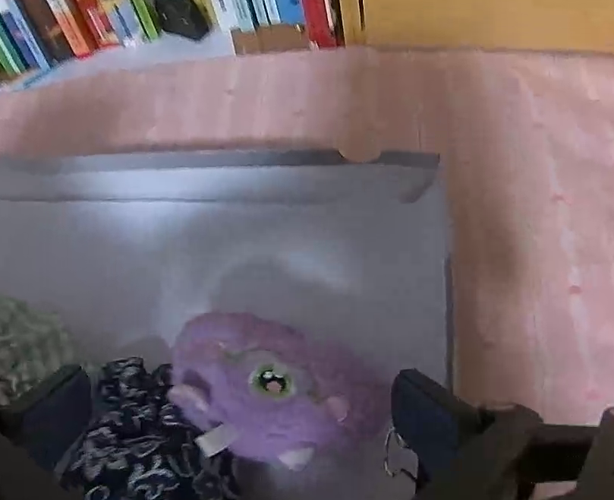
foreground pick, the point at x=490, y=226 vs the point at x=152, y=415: the point at x=152, y=415
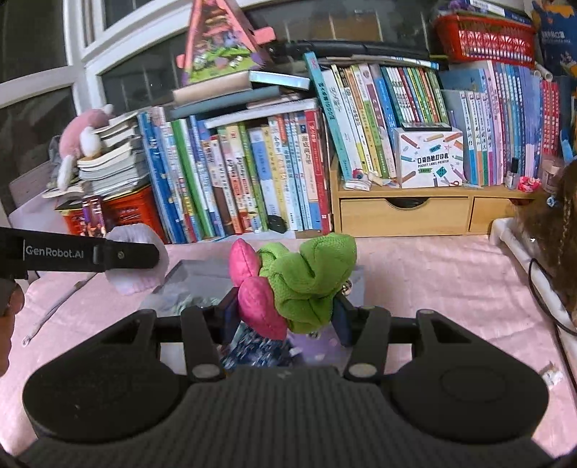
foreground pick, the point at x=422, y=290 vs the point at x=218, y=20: the point at x=422, y=290
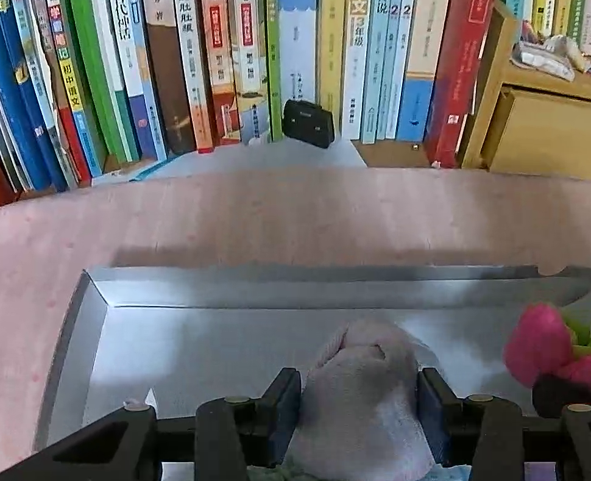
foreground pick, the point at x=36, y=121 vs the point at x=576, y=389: the point at x=576, y=389
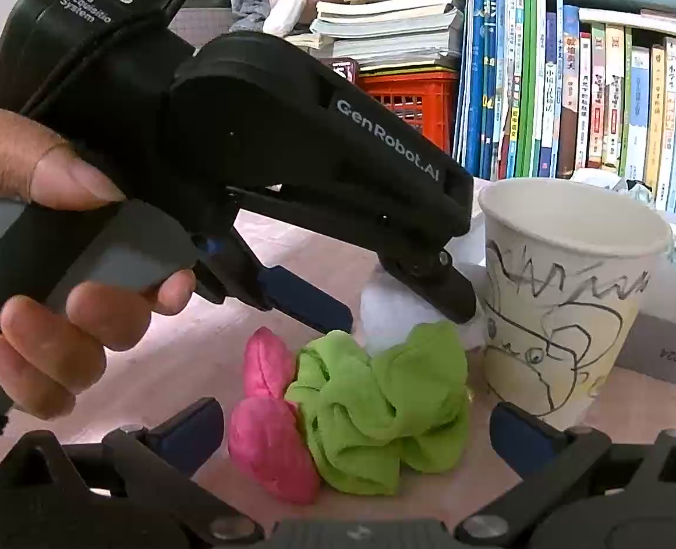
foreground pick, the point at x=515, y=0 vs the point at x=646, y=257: the point at x=646, y=257
